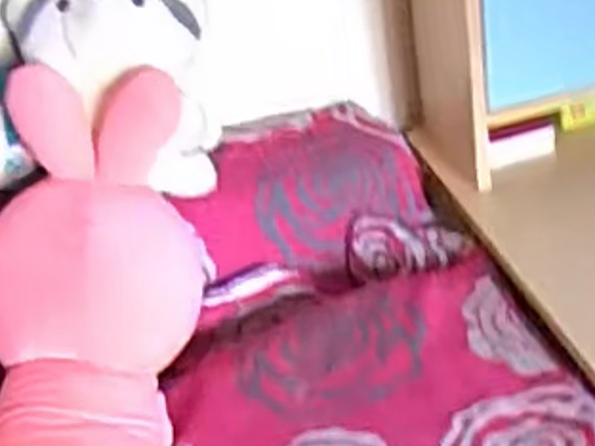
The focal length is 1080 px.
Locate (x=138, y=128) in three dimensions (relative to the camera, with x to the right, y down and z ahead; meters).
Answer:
(-0.177, -0.106, 1.216)

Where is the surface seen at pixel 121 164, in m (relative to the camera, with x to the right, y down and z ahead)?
(-0.197, -0.066, 1.220)

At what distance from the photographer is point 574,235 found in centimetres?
142.0

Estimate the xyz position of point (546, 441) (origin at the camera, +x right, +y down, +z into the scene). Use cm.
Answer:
(23.4, 20.5, 100.5)

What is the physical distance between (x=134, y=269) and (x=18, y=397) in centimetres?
18.7

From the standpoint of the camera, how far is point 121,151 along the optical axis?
1218 millimetres

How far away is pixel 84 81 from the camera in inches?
50.47

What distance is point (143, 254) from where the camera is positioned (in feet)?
3.904

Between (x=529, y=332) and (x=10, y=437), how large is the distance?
21.52 inches

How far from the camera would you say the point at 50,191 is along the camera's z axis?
1195 mm

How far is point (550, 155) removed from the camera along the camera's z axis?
1386 mm

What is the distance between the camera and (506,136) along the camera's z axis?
132.0 centimetres

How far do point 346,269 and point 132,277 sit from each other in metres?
0.280

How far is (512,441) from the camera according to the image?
1.015 m

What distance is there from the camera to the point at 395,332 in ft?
3.852

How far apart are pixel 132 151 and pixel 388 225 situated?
33.4 centimetres
